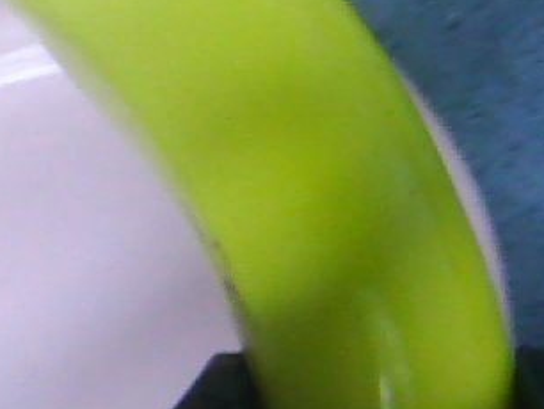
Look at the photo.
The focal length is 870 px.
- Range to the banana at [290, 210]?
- It's about 96 millimetres away.
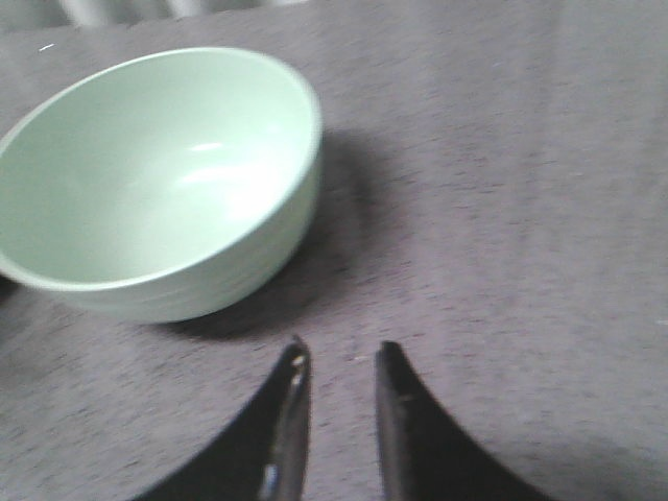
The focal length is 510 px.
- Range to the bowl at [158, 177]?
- It's about 378 millimetres away.
